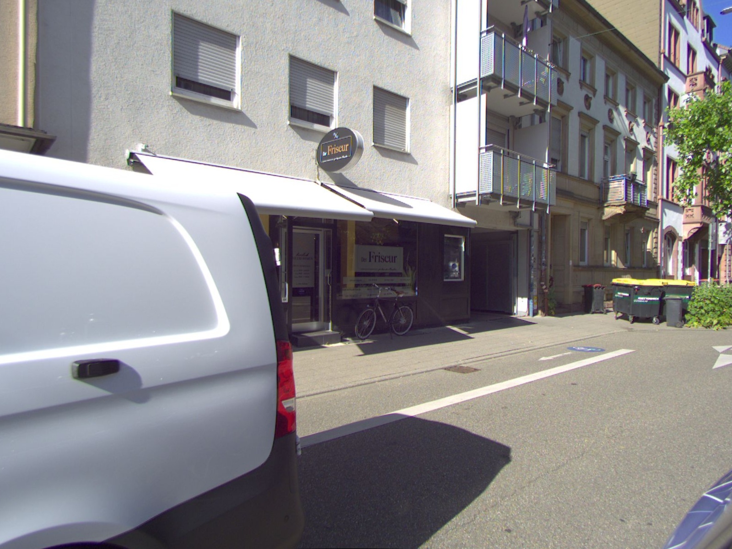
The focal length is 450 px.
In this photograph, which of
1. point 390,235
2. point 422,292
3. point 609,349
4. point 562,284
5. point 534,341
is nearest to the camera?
point 609,349

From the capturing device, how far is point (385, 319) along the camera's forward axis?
33.1 ft

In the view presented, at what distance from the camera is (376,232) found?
12.7 metres

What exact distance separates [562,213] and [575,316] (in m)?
4.13

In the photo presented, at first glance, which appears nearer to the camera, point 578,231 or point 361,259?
point 361,259

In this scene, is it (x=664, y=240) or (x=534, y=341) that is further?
(x=664, y=240)

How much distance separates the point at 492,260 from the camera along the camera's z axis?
15.9 meters

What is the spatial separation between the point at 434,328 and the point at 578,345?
10.6 feet

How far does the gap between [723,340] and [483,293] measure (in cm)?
693

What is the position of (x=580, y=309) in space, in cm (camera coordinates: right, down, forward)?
(797, 124, 1704)

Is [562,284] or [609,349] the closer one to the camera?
[609,349]

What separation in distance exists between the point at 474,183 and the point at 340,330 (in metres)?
5.09

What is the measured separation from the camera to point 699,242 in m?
27.9

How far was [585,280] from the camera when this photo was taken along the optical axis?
17.5m

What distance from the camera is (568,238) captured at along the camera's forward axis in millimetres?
16871

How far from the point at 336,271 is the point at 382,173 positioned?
8.55 feet

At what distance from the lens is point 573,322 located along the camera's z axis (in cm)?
1356

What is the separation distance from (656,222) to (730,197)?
6.55 metres

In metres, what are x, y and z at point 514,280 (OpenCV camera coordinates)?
(4.94, 0.19, 15.23)

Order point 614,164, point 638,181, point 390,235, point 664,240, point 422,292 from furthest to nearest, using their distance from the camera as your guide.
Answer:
1. point 664,240
2. point 614,164
3. point 638,181
4. point 390,235
5. point 422,292

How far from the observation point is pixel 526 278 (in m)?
15.1

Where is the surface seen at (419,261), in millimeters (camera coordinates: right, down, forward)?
(1354, -317, 11408)

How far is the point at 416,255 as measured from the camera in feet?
37.5
